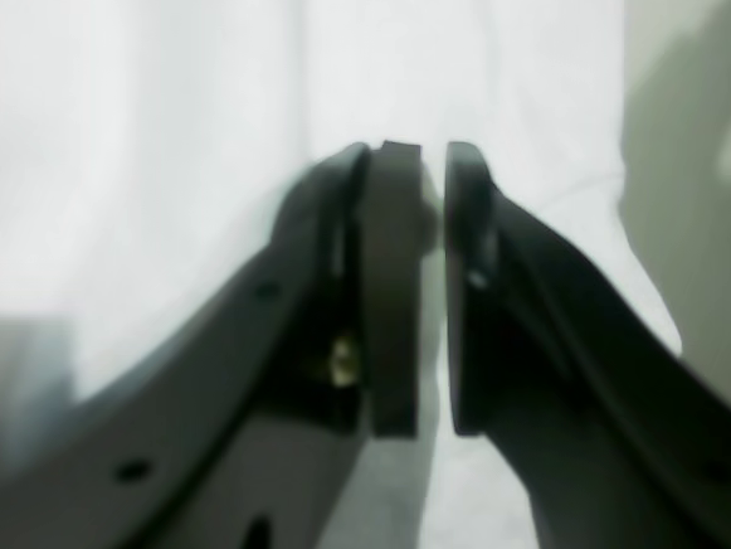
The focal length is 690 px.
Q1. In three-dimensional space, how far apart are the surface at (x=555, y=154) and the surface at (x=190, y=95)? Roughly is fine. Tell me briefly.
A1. Straight line: 0.09 m.

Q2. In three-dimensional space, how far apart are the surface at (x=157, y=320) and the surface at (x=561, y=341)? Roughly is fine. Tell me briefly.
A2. Straight line: 0.06 m.

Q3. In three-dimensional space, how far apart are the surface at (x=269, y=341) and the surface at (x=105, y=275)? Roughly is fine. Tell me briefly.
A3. Straight line: 0.03 m.

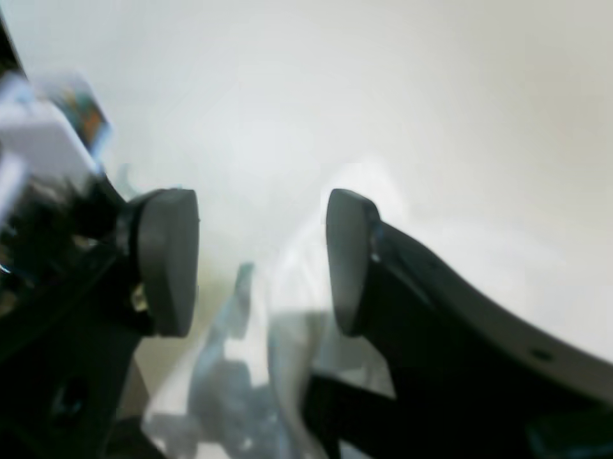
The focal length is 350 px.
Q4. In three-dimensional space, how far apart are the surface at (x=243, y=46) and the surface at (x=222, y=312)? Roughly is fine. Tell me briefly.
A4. Straight line: 0.18 m.

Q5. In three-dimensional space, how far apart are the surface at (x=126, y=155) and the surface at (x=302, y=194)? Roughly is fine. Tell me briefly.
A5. Straight line: 0.15 m.

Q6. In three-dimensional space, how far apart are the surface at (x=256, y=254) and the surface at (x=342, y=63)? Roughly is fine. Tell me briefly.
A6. Straight line: 0.12 m.

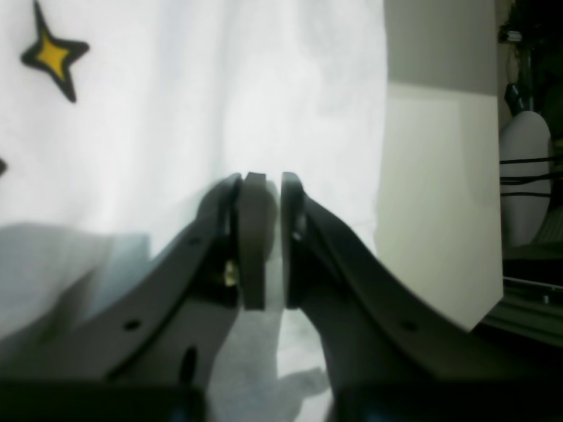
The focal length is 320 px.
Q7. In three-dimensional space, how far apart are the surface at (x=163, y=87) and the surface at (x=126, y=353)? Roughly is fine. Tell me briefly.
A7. Straight line: 0.10 m.

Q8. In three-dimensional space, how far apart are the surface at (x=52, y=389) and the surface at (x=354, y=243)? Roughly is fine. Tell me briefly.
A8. Straight line: 0.07 m.

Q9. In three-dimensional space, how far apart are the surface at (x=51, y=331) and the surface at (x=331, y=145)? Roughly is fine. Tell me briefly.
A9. Straight line: 0.14 m.

